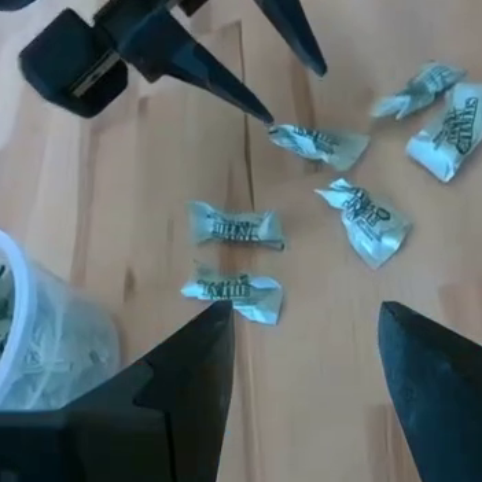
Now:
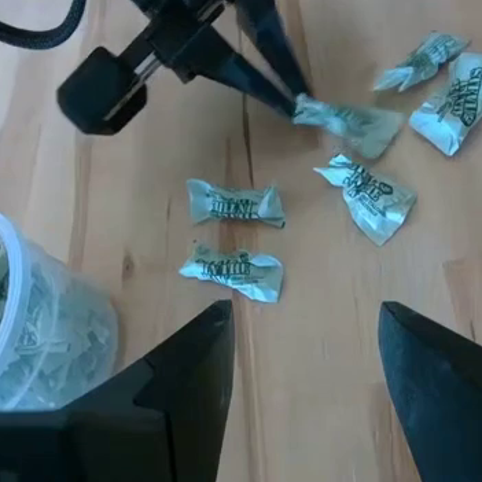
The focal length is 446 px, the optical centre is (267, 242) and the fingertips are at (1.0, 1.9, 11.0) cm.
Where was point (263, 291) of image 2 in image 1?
[262, 312]
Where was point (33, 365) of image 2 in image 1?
[36, 385]
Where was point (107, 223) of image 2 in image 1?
[110, 241]
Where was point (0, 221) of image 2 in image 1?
[6, 242]
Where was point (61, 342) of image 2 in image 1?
[63, 362]
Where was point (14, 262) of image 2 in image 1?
[20, 283]
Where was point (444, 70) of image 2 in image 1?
[440, 99]
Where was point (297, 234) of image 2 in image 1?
[296, 256]
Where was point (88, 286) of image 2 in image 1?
[90, 304]
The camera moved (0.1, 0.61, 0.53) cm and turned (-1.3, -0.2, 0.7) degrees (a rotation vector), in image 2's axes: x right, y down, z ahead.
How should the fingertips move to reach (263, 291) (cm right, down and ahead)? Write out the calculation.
Same point in image 1: (262, 312)
Lens distortion: small
Without the rotation = (262, 312) rotated by (1.3, 0.2, -0.7) degrees = (264, 302)
Parallax in y = 302 − 291 = 11 px
Pixels from centre = 302 − 242 = 60 px
Depth = (focal length × move down − pixels from centre × move ahead) ÷ parallax = (446 × 0.61 − 60 × 0.53) ÷ 11 = (272.06 − 31.8) ÷ 11 = 240.26 ÷ 11 = 21.8 cm
Right of the camera = (x − centre x) × depth ÷ focal length = (263 − 267) × 21.8 ÷ 446 = -0.2 cm
Down from the camera = (y − centre y) × depth ÷ focal length = (291 − 242) × 21.8 ÷ 446 = 2.4 cm
From the fingertips = (right, down, depth) − fingertips = (-0.2, 2.4, 21.8) − (1.0, 1.9, 11.0) = (-1.2, 0.5, 10.8) cm
Between the fingers? no
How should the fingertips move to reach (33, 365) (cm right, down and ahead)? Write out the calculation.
Same point in image 1: (36, 385)
Lens distortion: small
Without the rotation = (36, 385) rotated by (1.3, 0.2, -0.7) degrees = (41, 376)
Parallax in y = 376 − 365 = 11 px
Pixels from centre = 376 − 242 = 134 px
Depth = (focal length × move down − pixels from centre × move ahead) ÷ parallax = (446 × 0.61 − 134 × 0.53) ÷ 11 = (272.06 − 71.02) ÷ 11 = 201.04 ÷ 11 = 18.3 cm
Right of the camera = (x − centre x) × depth ÷ focal length = (33 − 267) × 18.3 ÷ 446 = -9.6 cm
Down from the camera = (y − centre y) × depth ÷ focal length = (365 − 242) × 18.3 ÷ 446 = 5.0 cm
From the fingertips = (right, down, depth) − fingertips = (-9.6, 5.0, 18.3) − (1.0, 1.9, 11.0) = (-10.6, 3.1, 7.3) cm
Between the fingers? no
